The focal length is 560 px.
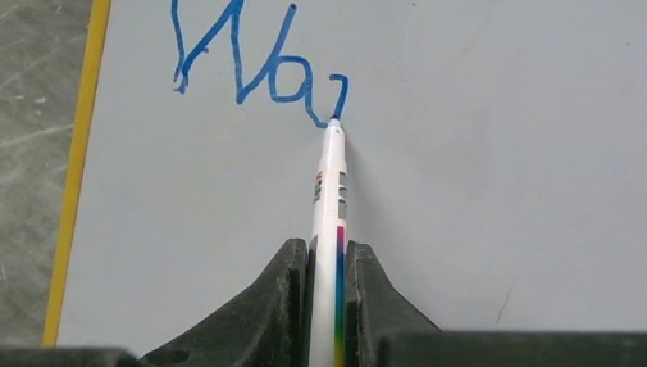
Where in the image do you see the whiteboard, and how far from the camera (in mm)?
[568, 139], 213 mm

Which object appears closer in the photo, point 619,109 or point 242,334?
point 242,334

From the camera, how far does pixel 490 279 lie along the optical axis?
23.9 cm

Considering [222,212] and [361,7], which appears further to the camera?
[222,212]

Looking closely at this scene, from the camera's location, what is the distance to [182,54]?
8.22 inches

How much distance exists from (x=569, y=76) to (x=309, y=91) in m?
0.098

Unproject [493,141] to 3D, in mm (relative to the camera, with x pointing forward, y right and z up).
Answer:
(216, 67, 16)

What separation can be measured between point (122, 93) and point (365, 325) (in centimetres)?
16.1

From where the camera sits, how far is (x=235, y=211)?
0.232 meters

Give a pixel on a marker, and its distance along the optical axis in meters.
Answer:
[328,196], 0.162 meters

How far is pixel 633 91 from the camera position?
0.205 m

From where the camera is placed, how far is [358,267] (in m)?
0.123

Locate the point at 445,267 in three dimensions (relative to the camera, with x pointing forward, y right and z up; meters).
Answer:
(0.238, 0.053, -0.036)

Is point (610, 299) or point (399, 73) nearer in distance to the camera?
point (399, 73)

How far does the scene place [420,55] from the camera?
8.07 inches

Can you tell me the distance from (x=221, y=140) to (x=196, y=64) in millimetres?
30

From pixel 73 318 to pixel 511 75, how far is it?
0.215 meters

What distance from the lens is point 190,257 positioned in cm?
24.1

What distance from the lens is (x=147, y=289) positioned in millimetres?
248
